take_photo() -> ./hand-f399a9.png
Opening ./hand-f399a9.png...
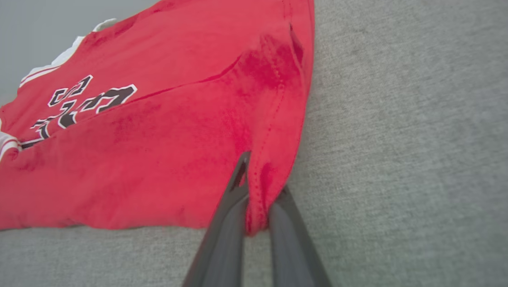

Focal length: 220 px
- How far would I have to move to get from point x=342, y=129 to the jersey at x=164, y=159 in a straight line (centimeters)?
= 10.3
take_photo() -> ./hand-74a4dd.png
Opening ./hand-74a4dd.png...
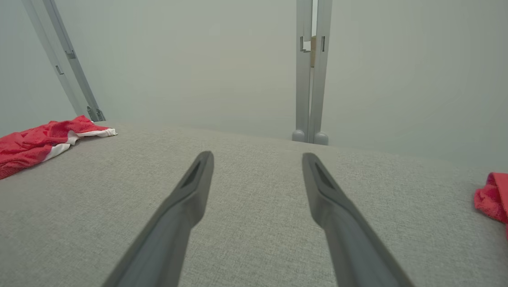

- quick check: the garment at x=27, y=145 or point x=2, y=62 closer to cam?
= garment at x=27, y=145
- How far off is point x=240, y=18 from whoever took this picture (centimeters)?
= 60.7
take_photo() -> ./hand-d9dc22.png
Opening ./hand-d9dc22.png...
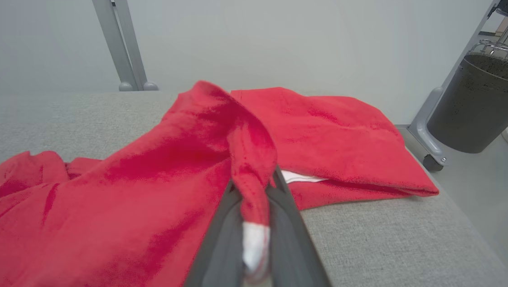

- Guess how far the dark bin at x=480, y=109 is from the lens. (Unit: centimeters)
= 84.0
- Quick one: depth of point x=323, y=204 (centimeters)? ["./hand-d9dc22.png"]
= 22.1
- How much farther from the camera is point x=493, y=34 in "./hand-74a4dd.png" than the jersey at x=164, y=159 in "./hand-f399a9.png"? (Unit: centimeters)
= 29.5
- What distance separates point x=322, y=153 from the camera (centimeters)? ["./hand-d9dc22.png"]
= 24.2
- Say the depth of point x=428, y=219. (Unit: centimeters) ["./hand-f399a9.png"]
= 8.6
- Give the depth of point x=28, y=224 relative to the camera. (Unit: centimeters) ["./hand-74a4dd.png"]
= 26.3
